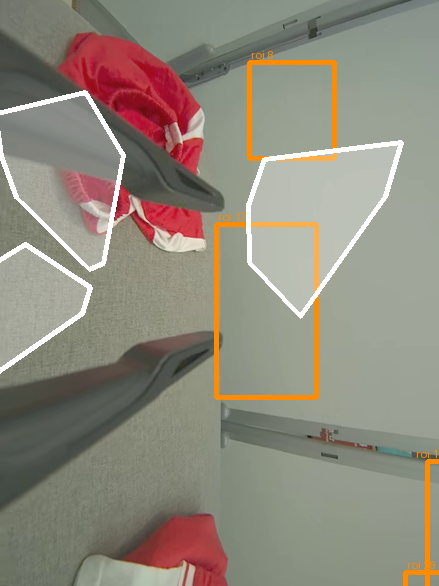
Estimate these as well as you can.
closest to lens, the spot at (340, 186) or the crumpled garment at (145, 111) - The crumpled garment at (145, 111)
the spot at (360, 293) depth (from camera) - 0.639 meters
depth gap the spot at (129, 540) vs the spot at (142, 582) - 0.047 meters
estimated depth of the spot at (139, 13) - 0.594 meters
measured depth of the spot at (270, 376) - 0.729 meters
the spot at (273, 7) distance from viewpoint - 0.566 meters
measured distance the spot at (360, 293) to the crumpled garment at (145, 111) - 0.555 meters
